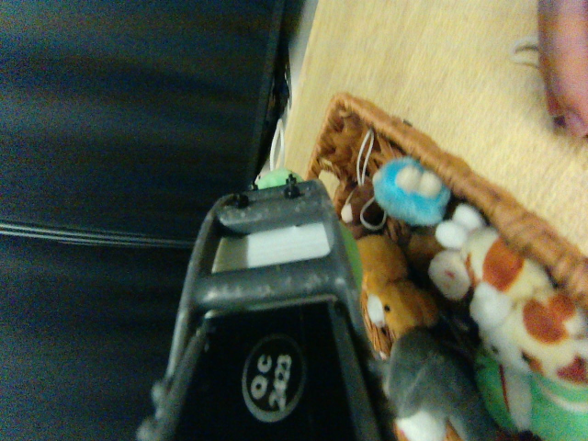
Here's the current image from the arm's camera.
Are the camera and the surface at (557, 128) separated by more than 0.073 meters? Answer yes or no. Yes.
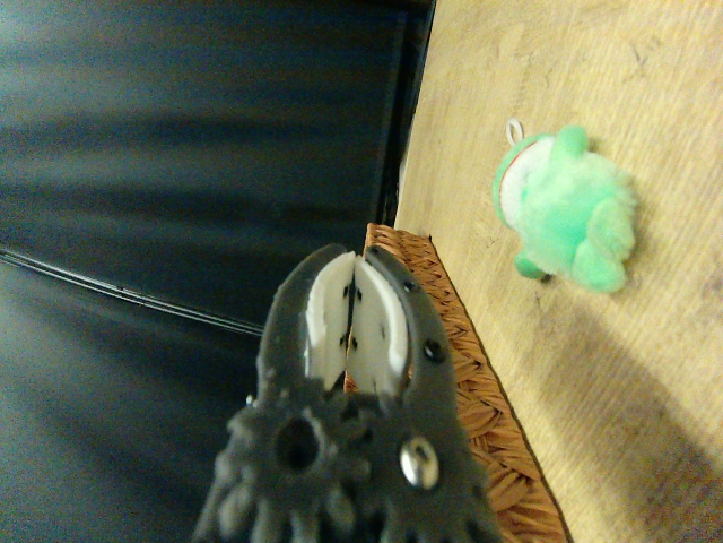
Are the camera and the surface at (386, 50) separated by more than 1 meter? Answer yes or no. No.
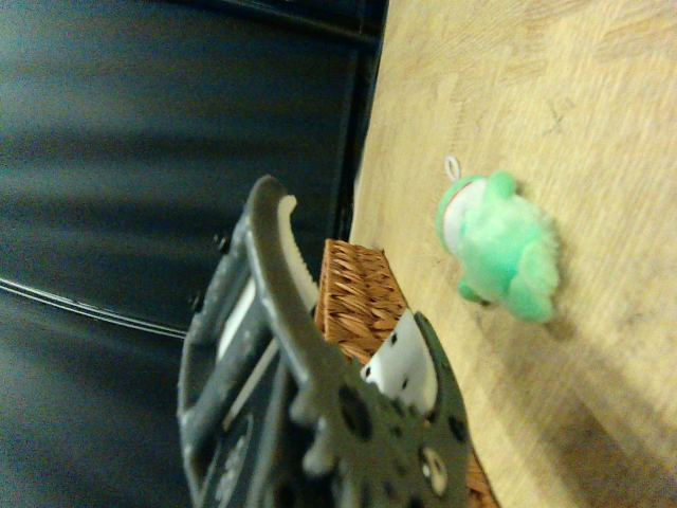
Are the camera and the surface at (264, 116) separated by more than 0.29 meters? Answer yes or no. Yes.
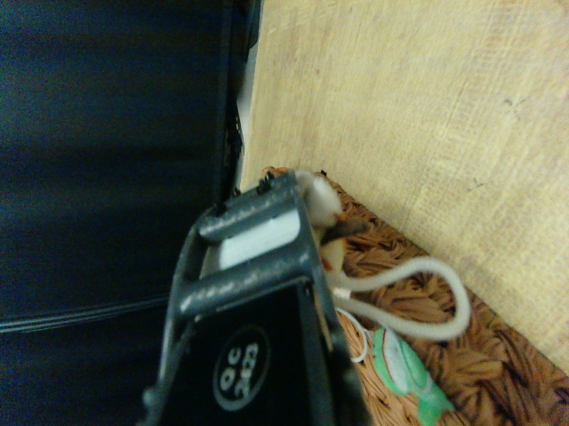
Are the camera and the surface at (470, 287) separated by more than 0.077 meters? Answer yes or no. Yes.
